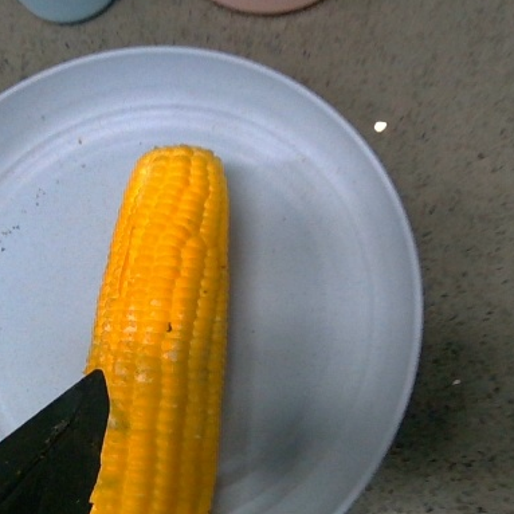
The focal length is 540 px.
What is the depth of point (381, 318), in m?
0.211
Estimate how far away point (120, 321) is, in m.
0.180
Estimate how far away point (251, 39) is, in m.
0.271
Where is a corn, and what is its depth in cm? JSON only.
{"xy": [159, 337], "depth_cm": 17.7}
